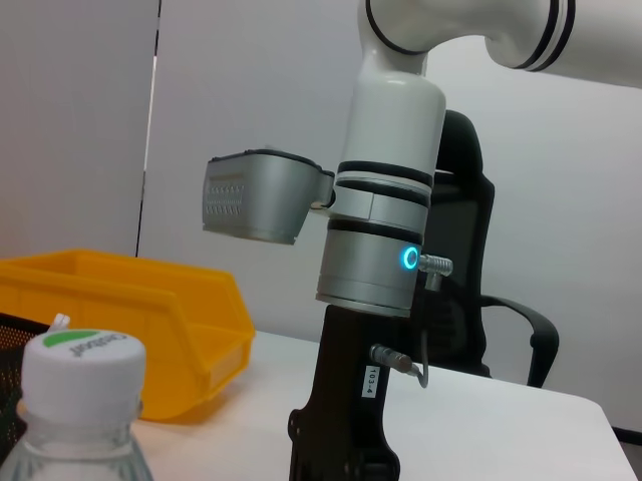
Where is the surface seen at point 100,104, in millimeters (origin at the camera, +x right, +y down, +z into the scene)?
(-268, -175, 775)

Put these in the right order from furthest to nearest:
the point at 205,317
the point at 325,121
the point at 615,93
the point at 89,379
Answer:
the point at 615,93, the point at 325,121, the point at 205,317, the point at 89,379

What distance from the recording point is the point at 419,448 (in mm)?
559

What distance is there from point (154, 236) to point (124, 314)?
0.421 m

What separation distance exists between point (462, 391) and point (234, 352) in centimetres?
30.2

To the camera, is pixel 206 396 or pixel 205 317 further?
pixel 205 317

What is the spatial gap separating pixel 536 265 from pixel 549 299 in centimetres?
14.9

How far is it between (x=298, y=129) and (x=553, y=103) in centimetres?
181.7

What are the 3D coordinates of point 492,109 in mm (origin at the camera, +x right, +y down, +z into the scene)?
(702, -528, 2423)

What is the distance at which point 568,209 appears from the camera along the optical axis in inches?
95.11

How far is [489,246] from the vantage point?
8.172 feet

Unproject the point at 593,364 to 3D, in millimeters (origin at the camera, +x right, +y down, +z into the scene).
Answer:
(1126, 489, 2487)

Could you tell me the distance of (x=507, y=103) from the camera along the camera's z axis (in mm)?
2410

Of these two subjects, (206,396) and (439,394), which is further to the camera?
(439,394)

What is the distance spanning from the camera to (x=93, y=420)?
163mm

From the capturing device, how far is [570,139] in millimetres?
2384

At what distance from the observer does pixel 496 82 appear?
7.900 feet

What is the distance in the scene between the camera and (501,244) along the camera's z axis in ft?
8.133

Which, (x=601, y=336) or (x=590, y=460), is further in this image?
(x=601, y=336)

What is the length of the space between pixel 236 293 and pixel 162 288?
3.09 inches

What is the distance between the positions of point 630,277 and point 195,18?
83.80 inches

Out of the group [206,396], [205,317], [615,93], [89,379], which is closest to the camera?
[89,379]

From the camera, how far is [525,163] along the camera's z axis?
7.951 feet
